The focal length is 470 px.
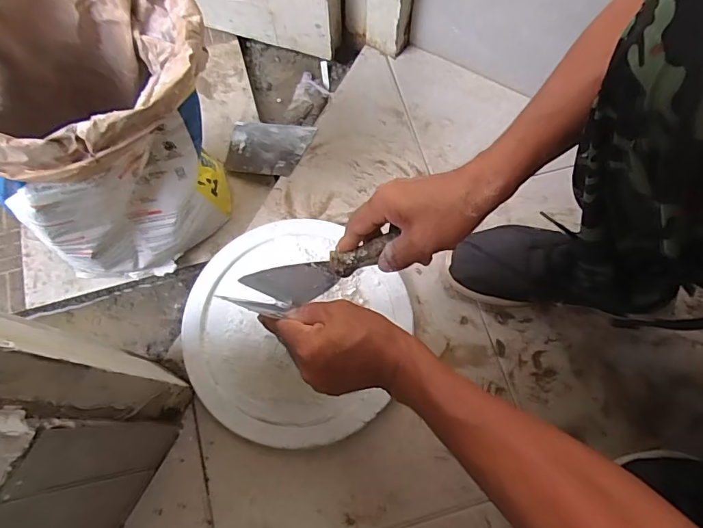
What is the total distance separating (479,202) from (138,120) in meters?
0.295

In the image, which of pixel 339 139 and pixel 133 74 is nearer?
pixel 133 74

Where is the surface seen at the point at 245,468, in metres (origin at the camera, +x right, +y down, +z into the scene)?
(-0.133, 0.259, 0.596)

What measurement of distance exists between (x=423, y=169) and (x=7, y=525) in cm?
63.0

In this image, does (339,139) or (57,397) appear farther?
(339,139)

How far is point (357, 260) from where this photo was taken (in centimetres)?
44.7

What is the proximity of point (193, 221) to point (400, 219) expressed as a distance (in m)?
0.381

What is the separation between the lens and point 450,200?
0.367 metres

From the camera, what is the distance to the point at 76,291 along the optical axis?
0.718m

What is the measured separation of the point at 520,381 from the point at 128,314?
1.941ft

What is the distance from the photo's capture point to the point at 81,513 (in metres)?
0.474

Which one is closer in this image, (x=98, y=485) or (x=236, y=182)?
(x=98, y=485)

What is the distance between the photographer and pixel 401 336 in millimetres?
404

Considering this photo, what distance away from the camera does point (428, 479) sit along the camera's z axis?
592 mm

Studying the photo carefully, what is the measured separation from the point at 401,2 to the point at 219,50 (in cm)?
35.2

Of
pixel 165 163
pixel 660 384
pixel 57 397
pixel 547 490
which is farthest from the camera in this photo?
pixel 660 384

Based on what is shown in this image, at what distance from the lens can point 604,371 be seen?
647 millimetres

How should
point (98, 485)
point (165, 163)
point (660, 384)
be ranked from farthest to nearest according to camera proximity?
point (660, 384) → point (165, 163) → point (98, 485)

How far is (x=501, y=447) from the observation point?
0.339m

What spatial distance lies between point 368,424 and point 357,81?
1.801ft

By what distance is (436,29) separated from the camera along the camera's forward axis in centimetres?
76.0

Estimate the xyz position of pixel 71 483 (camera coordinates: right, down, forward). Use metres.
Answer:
(-0.251, 0.197, 0.423)

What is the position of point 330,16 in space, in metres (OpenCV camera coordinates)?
(-0.034, -0.398, 0.759)
